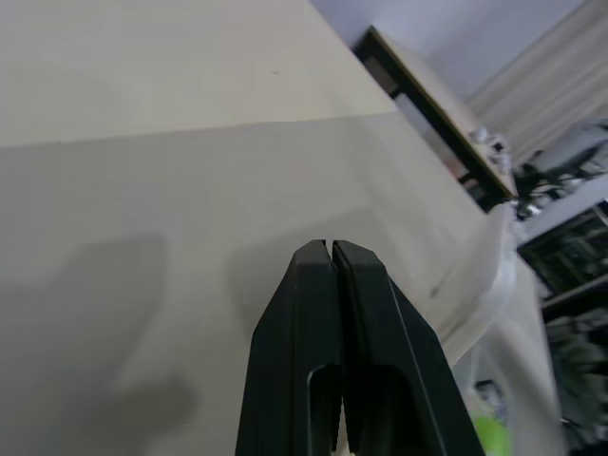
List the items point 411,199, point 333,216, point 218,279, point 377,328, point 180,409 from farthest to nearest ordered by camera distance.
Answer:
point 411,199, point 333,216, point 218,279, point 180,409, point 377,328

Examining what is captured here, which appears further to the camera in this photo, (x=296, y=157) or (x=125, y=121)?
(x=296, y=157)

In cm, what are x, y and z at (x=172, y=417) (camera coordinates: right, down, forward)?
(-3.8, 5.5, 10.9)

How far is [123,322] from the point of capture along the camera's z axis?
0.378 ft

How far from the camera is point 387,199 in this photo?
0.304 meters

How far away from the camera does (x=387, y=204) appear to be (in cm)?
29.9

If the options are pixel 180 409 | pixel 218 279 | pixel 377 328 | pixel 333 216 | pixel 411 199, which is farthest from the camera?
pixel 411 199

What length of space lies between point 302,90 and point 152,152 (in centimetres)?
18.0

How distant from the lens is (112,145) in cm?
15.1

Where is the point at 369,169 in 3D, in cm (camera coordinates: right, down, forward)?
(5.6, -5.0, 31.4)

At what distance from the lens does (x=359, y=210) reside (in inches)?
10.37

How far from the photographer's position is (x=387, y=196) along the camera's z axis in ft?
1.012

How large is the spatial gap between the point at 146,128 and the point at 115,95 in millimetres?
20

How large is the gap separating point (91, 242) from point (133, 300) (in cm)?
2.4

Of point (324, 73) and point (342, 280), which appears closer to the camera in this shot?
point (342, 280)

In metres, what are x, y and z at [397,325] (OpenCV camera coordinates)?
(0.016, 0.017, 0.064)

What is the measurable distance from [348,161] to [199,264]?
180 mm

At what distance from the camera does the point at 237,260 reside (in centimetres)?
16.0

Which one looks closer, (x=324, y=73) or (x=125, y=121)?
(x=125, y=121)

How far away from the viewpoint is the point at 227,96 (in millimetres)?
228

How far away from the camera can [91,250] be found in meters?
0.121

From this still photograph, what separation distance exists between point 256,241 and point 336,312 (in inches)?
4.38

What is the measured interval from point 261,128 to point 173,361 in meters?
0.157
